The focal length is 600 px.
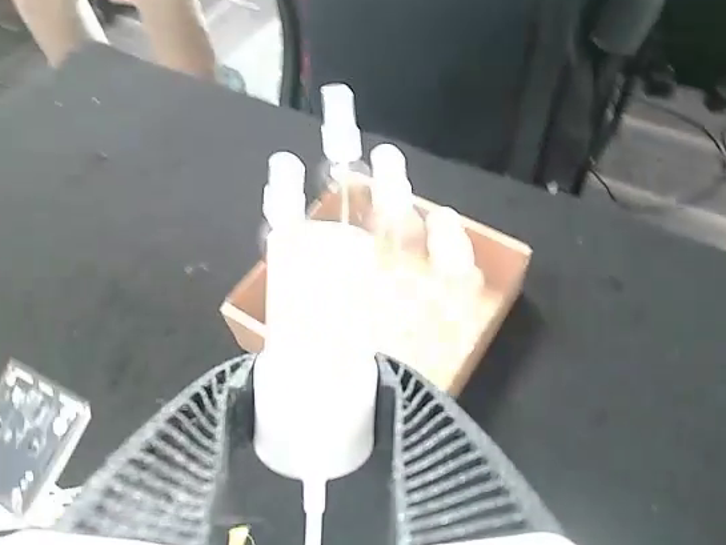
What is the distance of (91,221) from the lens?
52.1 centimetres

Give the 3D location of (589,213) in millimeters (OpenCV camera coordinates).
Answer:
(174, -45, 463)

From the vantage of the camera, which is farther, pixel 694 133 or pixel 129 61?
pixel 694 133

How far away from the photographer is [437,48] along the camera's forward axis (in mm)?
671

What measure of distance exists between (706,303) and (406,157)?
257 millimetres

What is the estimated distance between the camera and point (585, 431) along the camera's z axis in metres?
0.37

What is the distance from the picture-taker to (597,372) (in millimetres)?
390

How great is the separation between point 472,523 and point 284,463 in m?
0.05

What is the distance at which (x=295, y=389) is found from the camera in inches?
4.57

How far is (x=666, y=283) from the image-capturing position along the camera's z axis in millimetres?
422

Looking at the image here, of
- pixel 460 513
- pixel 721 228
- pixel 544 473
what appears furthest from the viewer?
pixel 721 228

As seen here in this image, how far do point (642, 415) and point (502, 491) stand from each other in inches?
12.72

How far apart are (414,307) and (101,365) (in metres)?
0.23

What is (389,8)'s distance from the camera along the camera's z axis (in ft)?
2.12

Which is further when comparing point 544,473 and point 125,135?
point 125,135

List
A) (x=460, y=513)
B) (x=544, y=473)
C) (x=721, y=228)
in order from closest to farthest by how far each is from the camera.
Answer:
(x=460, y=513) → (x=544, y=473) → (x=721, y=228)

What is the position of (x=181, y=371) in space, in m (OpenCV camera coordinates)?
(-0.128, 0.070, 0.426)

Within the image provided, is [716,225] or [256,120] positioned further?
[716,225]

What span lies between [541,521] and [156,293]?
425 mm

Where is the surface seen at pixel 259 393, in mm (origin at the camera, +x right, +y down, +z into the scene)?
(-21, 24, 121)

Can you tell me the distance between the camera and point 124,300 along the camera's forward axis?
468 millimetres

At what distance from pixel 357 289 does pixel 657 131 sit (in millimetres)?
1405

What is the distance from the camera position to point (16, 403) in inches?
16.76
